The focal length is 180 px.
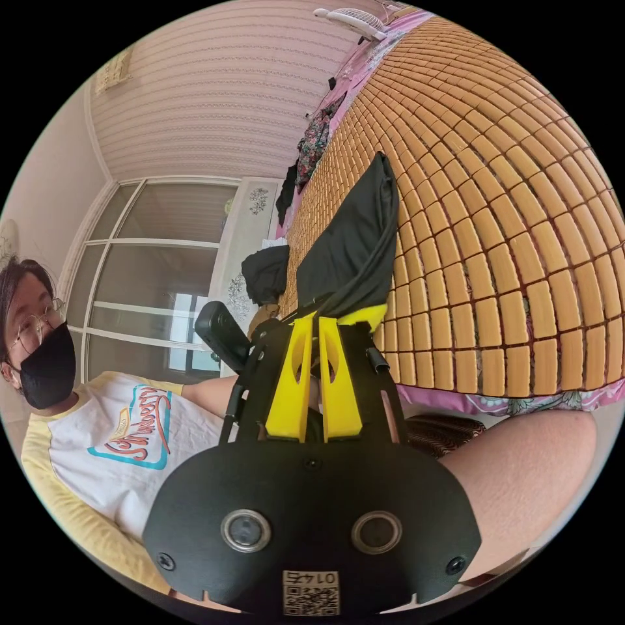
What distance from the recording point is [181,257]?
4.842ft

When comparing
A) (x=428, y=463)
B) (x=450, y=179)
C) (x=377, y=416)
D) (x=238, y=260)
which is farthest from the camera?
(x=238, y=260)

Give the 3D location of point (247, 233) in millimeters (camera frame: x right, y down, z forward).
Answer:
(-593, -754, 1469)

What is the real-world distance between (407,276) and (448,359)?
0.105 metres

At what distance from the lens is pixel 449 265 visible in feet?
0.466

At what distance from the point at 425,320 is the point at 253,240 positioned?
1599mm

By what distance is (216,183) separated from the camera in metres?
1.557

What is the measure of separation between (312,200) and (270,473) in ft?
2.587

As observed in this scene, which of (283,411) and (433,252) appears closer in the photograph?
(283,411)

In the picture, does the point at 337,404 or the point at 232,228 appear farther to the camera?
the point at 232,228

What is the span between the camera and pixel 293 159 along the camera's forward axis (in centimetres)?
143.6

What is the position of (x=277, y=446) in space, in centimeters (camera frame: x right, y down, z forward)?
(-1.1, 4.0, 4.7)

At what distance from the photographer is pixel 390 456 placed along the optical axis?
0.142ft

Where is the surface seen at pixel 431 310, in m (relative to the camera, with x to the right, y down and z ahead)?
(0.120, -0.007, 0.161)

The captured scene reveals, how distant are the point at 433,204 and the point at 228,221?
1.786 m

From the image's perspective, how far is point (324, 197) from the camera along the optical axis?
20.41 inches

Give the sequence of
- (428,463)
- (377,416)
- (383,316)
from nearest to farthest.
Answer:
(428,463) → (377,416) → (383,316)

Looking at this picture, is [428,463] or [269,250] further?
[269,250]

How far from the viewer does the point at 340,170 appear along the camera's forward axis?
41.0 cm

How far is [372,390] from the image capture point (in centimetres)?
7.1

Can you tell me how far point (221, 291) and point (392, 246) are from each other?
1411mm

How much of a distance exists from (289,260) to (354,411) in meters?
0.966

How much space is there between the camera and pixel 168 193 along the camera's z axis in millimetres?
1491
